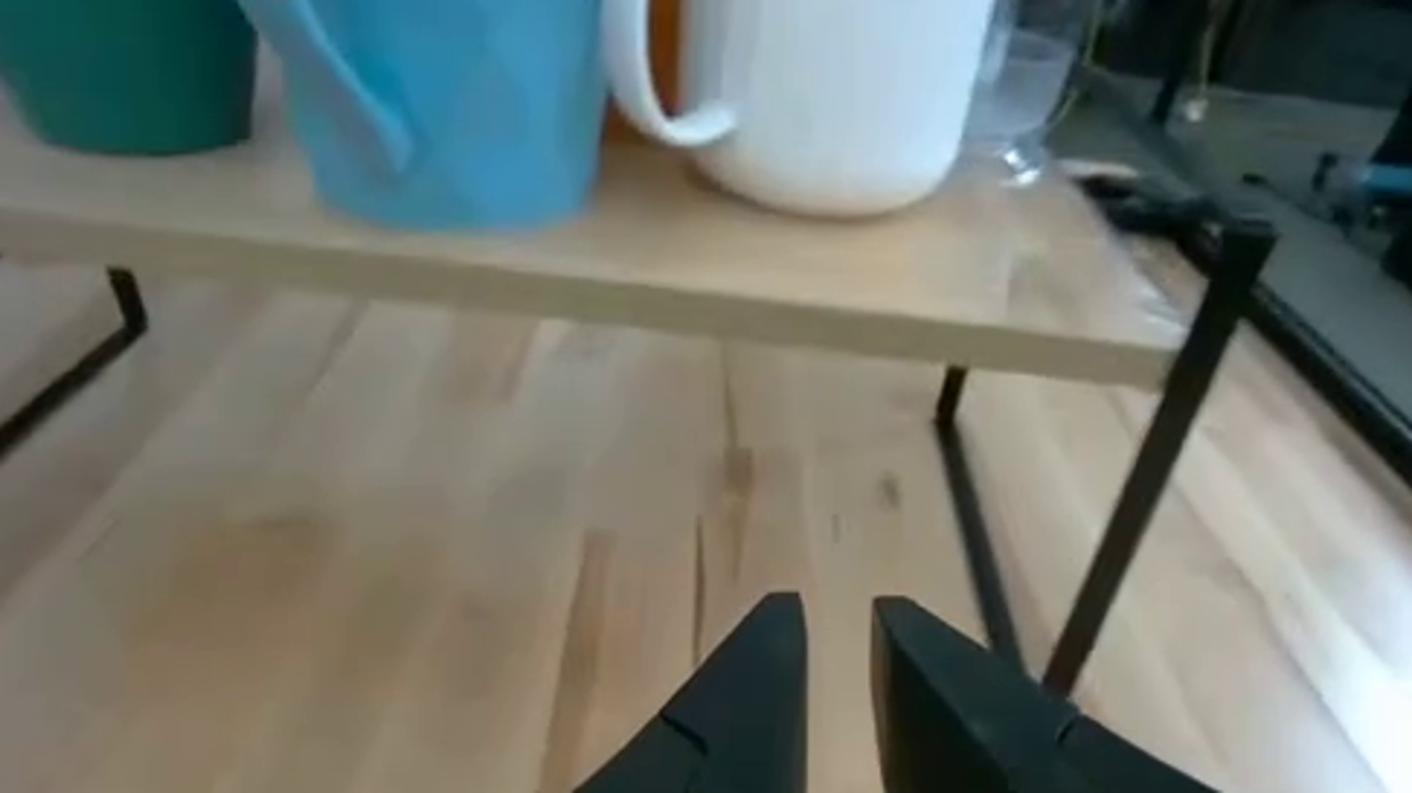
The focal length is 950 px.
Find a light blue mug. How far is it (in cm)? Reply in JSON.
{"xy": [437, 45], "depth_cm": 19.8}
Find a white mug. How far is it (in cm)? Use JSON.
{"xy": [829, 56], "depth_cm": 23.2}
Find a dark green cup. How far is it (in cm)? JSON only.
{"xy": [114, 30], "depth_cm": 22.4}
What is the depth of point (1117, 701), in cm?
33.1
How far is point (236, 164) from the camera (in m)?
0.25
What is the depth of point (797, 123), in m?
0.24
